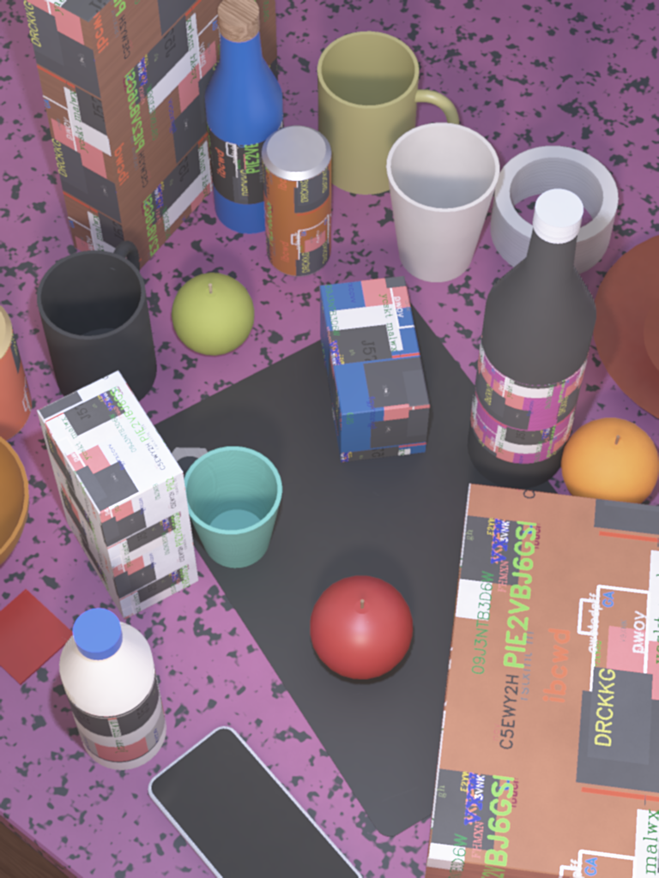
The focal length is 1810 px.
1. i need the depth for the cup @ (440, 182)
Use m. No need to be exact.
1.5 m.
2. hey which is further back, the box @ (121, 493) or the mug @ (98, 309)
The mug.
